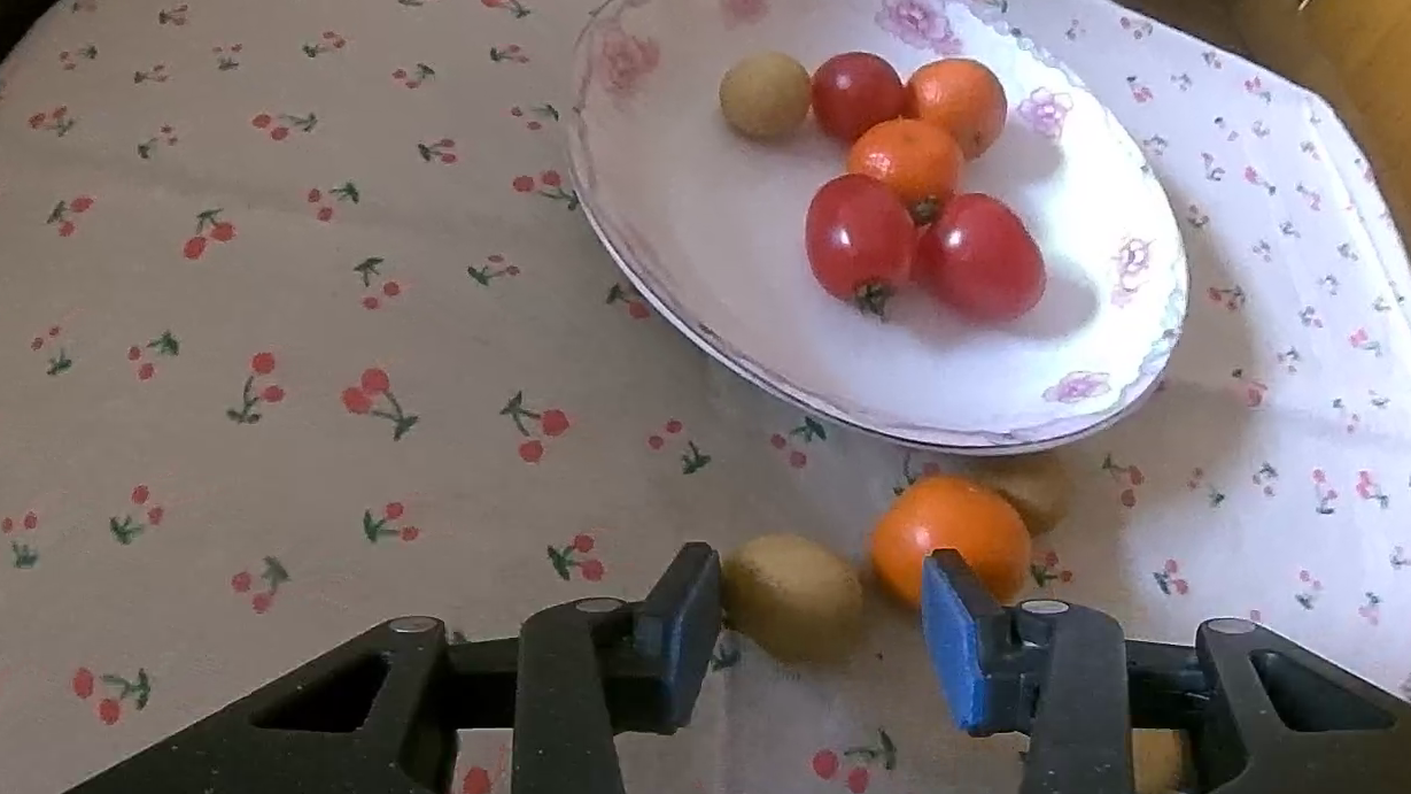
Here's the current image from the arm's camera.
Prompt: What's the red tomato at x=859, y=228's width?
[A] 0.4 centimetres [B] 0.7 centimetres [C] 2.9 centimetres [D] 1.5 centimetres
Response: [C]

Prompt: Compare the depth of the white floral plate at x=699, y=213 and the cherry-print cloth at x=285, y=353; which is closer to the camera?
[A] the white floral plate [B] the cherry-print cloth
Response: [B]

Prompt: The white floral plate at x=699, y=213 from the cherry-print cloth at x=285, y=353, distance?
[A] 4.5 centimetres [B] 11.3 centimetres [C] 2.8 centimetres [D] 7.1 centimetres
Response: [B]

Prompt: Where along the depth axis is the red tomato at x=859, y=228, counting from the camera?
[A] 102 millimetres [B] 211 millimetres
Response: [B]

